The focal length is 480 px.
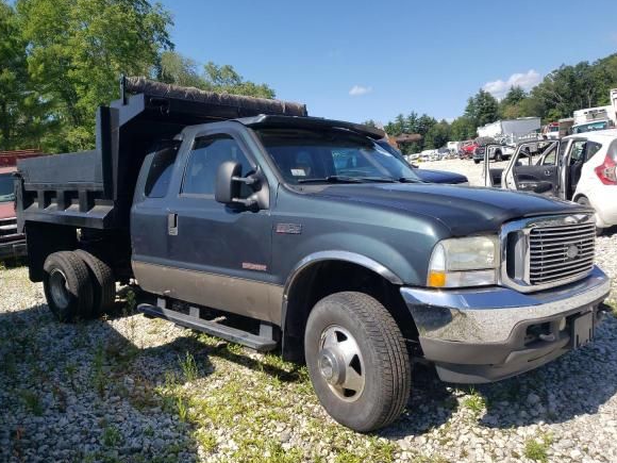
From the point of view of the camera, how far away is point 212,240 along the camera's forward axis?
383 cm

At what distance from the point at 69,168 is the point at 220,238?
276 cm

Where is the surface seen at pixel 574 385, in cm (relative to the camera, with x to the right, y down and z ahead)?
(198, 115, 354)

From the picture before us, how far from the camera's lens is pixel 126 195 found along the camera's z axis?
494cm

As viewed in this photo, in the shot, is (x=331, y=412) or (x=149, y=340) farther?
(x=149, y=340)

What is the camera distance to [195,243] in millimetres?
4007

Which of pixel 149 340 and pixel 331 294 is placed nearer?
pixel 331 294

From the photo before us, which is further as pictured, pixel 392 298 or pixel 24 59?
pixel 24 59

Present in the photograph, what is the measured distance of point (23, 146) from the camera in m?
27.3

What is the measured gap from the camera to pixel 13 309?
652 centimetres

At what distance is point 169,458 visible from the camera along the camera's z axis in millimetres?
2911

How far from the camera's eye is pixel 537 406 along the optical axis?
3.28m

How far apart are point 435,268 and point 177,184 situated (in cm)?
260

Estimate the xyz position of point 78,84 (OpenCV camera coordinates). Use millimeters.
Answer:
(-13364, -8522, 28220)

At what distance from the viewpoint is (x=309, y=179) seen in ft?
11.9

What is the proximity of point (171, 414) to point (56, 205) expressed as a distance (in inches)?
137

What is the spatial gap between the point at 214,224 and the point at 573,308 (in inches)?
101

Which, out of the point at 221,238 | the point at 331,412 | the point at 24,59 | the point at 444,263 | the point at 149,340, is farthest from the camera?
the point at 24,59

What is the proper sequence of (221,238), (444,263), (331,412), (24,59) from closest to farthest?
1. (444,263)
2. (331,412)
3. (221,238)
4. (24,59)

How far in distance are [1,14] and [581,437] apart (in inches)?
1339

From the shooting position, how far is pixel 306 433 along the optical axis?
3.09 meters

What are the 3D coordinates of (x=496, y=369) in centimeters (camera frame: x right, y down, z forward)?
(104, 76, 263)

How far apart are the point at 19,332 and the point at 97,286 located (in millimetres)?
974
